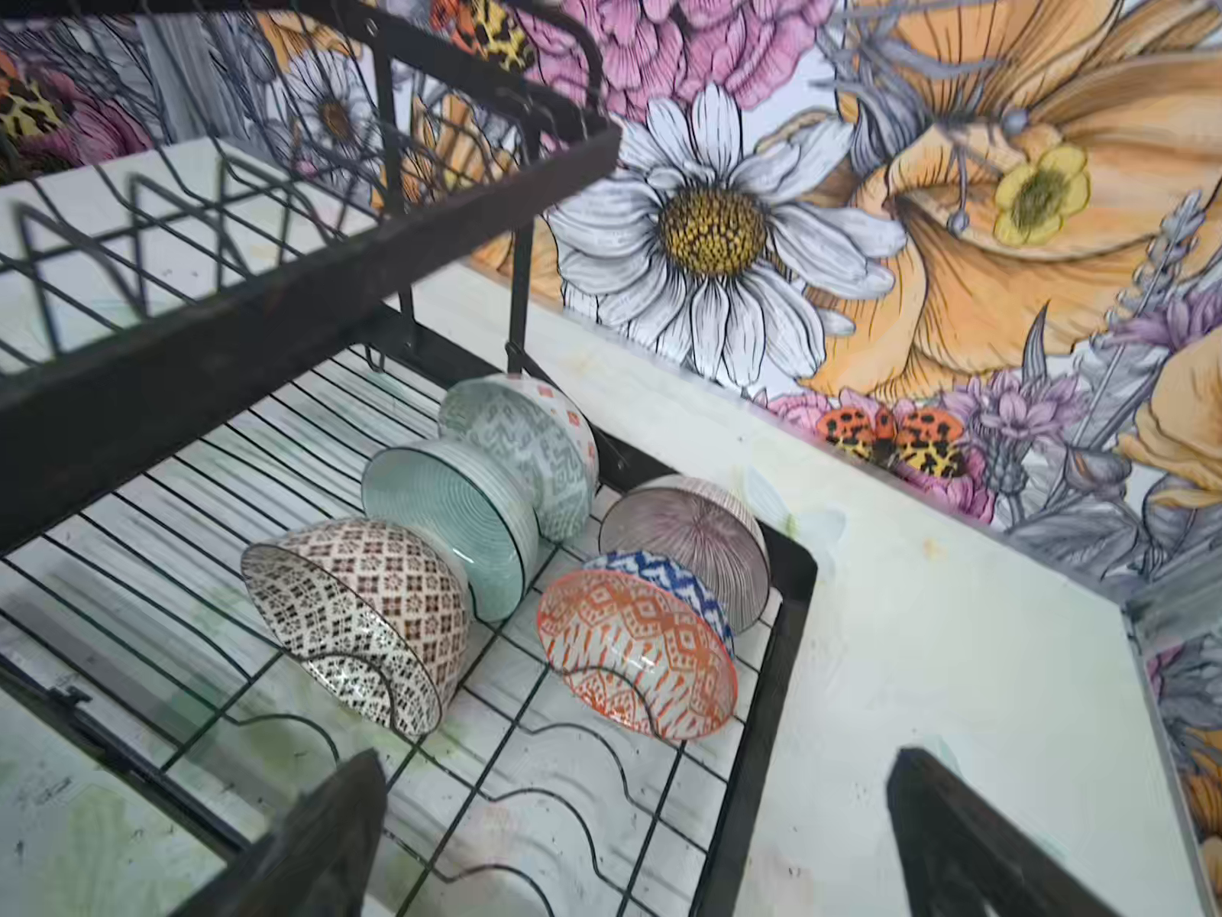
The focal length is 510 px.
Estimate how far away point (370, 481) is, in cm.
29.5
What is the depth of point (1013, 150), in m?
0.371
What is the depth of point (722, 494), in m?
0.306
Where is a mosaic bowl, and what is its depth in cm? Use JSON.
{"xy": [341, 628], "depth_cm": 29.2}
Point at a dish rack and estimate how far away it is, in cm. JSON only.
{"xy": [178, 351], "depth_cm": 10.3}
